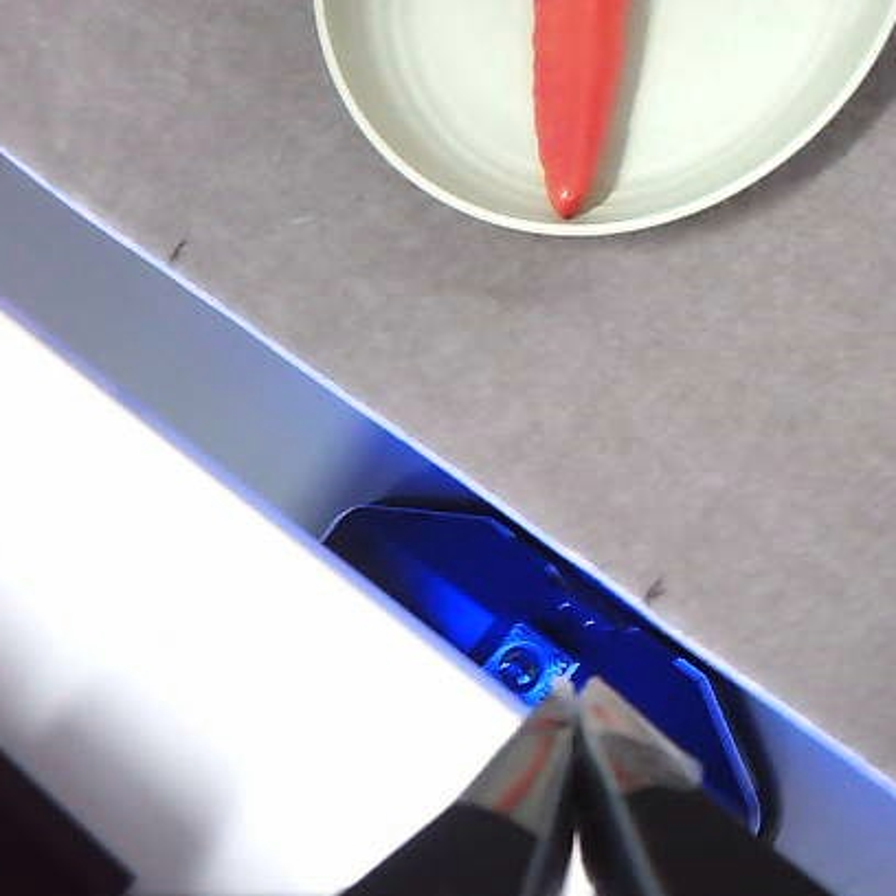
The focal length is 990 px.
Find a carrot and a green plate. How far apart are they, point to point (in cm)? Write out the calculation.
Carrot: pixel (578, 97), depth: about 32.8 cm
Green plate: pixel (736, 108), depth: about 33.1 cm
Offset in the image plane: about 5.3 cm
Depth offset = 33.1 - 32.8 = 0.3 cm
Distance = sqrt(offset in the image plane^2 + depth offset^2) = sqrt(5.3^2 + 0.3^2) = 5.3 cm
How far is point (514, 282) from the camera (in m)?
0.347
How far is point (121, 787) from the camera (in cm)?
36.1
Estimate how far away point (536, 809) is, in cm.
9.6
